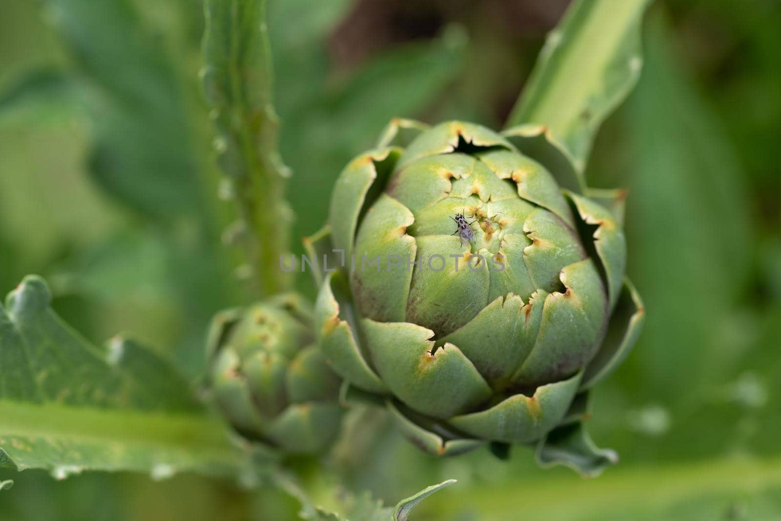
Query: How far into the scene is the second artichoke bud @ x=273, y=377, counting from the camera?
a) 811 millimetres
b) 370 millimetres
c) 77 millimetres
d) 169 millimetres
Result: b) 370 millimetres
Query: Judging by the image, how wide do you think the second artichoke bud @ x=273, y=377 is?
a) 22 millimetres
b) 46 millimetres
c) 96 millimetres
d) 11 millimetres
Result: b) 46 millimetres
